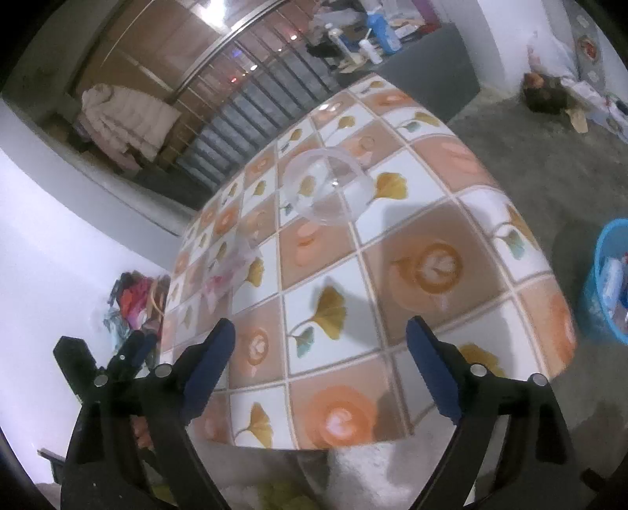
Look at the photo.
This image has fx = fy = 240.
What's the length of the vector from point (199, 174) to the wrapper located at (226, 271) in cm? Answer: approx. 238.9 cm
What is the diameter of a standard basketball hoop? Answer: 18 inches (about 46 cm)
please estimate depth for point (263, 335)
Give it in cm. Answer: approx. 23.8 cm
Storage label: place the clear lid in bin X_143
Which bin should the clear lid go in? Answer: The clear lid should go in bin X_143.
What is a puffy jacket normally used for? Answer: Keeping warm
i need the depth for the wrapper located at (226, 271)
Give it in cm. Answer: approx. 35.2 cm
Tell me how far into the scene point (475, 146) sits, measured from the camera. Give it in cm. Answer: approx. 70.8 cm
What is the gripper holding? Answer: The gripper isn't holding anything.
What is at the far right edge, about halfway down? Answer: It is a blue plastic basket with things in it.
